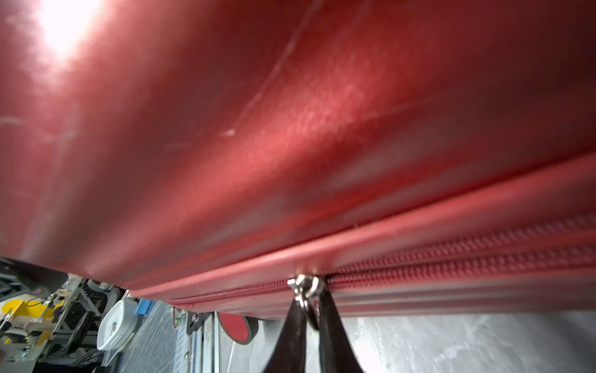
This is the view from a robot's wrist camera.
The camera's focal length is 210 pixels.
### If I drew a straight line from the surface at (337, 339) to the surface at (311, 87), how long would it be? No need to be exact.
7 centimetres.

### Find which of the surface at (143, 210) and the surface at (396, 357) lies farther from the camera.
The surface at (396, 357).

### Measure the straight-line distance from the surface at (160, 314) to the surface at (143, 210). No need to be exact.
63 centimetres.

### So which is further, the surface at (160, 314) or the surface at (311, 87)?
The surface at (160, 314).

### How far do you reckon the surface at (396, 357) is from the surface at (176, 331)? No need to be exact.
46 centimetres.

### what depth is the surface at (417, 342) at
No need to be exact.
16 centimetres.

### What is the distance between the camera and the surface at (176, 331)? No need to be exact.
42 centimetres.

